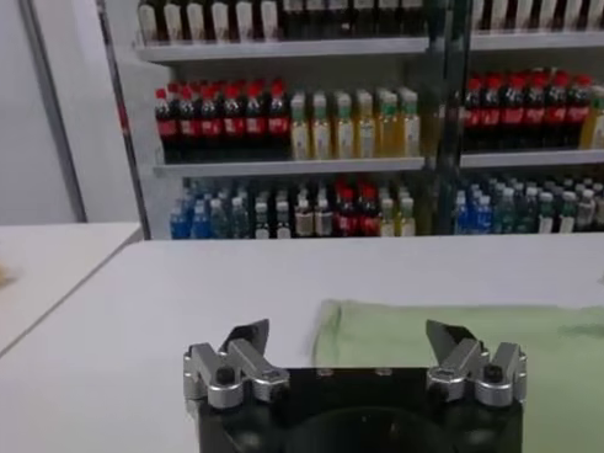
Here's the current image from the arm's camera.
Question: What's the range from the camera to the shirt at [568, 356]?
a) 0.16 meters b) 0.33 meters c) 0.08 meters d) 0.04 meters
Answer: b) 0.33 meters

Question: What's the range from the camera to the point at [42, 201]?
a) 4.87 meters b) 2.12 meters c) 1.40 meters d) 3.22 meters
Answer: b) 2.12 meters

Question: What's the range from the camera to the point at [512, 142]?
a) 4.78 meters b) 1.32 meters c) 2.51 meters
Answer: b) 1.32 meters

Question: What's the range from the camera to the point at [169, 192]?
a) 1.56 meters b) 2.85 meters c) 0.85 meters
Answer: a) 1.56 meters

